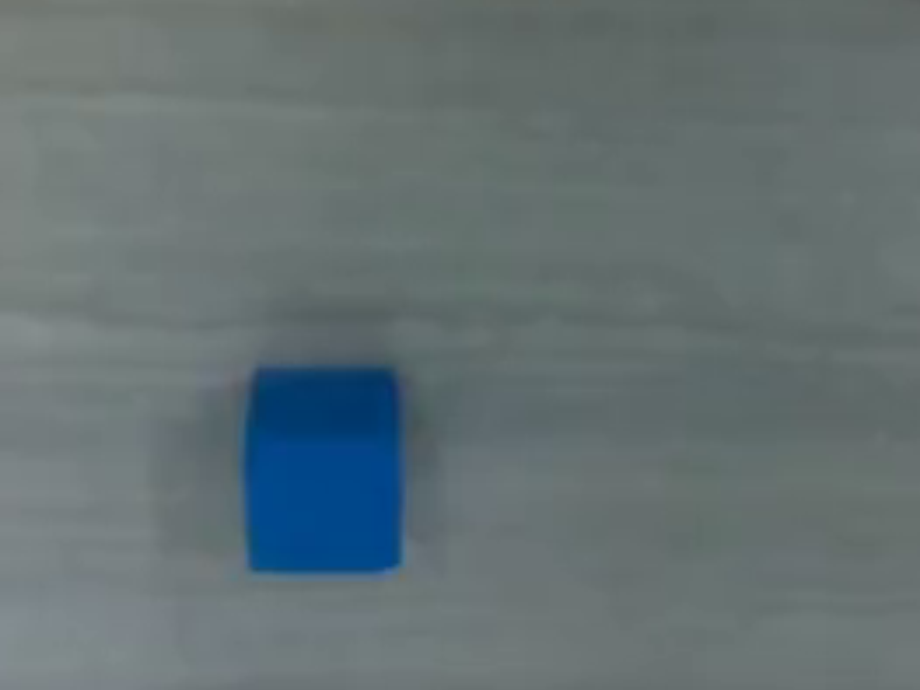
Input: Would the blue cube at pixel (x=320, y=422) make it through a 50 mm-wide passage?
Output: yes
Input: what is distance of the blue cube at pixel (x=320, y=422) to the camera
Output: 351 mm
